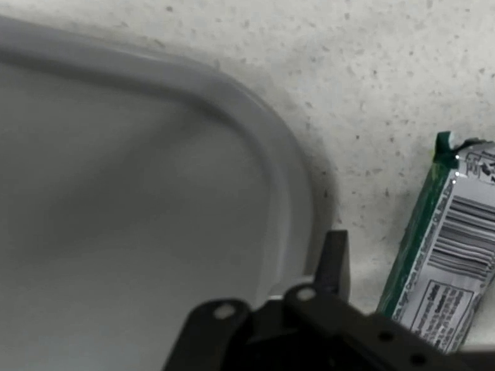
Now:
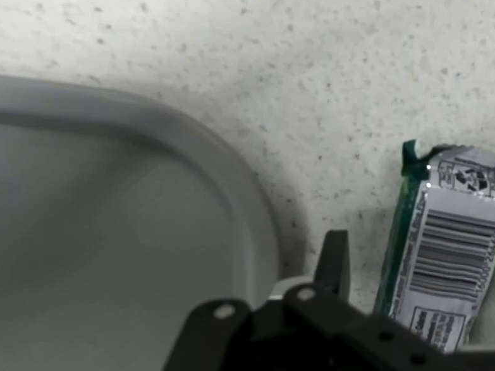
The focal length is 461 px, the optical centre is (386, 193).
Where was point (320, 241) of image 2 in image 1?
[346, 213]
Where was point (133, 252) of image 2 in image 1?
[175, 205]
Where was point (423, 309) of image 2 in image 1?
[436, 282]
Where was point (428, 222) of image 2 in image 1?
[452, 206]
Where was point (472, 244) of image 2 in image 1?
[488, 230]
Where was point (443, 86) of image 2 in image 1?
[478, 85]
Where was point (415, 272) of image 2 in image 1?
[434, 250]
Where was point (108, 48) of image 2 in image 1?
[175, 16]
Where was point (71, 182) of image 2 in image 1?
[126, 136]
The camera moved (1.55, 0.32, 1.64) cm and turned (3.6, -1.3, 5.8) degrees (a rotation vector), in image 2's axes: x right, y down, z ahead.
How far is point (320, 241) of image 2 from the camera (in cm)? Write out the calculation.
Same point in image 1: (346, 213)
Lens distortion: small
With the camera's turn undone = (346, 213) rotated by (-3.6, 1.3, -5.8) degrees = (360, 245)
Disparity in x = 360 − 320 = 40 px
Pixels from centre = 360 − 386 = -26 px
Depth = (focal length × move right − pixels from centre × move ahead) ÷ disparity = (461 × 1.55 − (-26) × 1.64) ÷ 40 = (714.55 − (-42.64)) ÷ 40 = 757.19 ÷ 40 = 18.9 cm
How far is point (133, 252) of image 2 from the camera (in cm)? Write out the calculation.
Same point in image 1: (175, 205)
Lens distortion: small
With the camera's turn undone = (175, 205) rotated by (-3.6, 1.3, -5.8) degrees = (190, 254)
Disparity in x = 190 − 133 = 57 px
Pixels from centre = 190 − 386 = -196 px
Depth = (focal length × move right − pixels from centre × move ahead) ÷ disparity = (461 × 1.55 − (-196) × 1.64) ÷ 57 = (714.55 − (-321.44)) ÷ 57 = 1035.99 ÷ 57 = 18.2 cm
